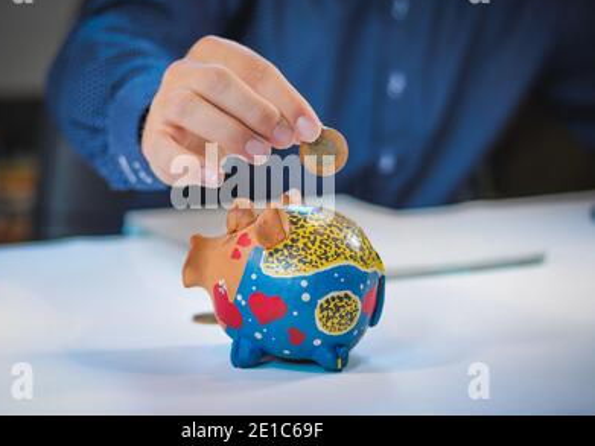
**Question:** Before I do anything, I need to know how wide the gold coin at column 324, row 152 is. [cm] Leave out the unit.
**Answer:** 2.4

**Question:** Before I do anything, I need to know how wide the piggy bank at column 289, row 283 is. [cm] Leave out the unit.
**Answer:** 7.5

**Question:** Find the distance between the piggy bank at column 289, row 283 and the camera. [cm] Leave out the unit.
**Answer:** 81.5

